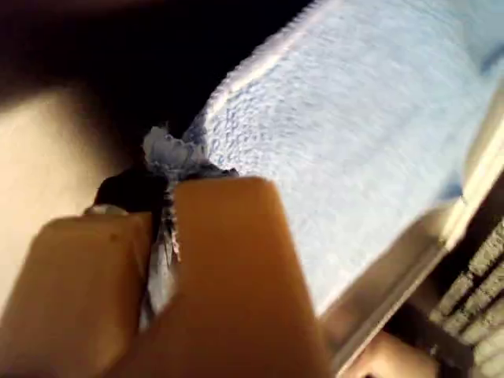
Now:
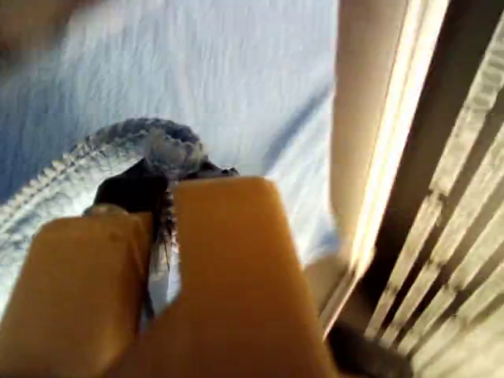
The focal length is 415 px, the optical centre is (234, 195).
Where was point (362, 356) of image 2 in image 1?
[424, 337]
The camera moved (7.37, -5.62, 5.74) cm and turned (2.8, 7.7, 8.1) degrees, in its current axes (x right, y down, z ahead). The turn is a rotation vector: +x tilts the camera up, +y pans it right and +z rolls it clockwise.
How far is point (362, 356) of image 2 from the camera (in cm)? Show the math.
In image 1: (424, 337)
Lens distortion: small
Corrected for the turn = (424, 337) rotated by (-2.8, -7.7, -8.1) degrees = (381, 328)
Parallax in y = 328 - 356 = -28 px
Pixels from centre = 328 - 195 = 133 px
Depth = (focal length * move down - pixels from centre * move ahead) / parallax = (415 * (-5.62) - 133 * 5.74) / (-28) = (-2332.3 - 763.42) / (-28) = -3095.72 / (-28) = 110.6 cm
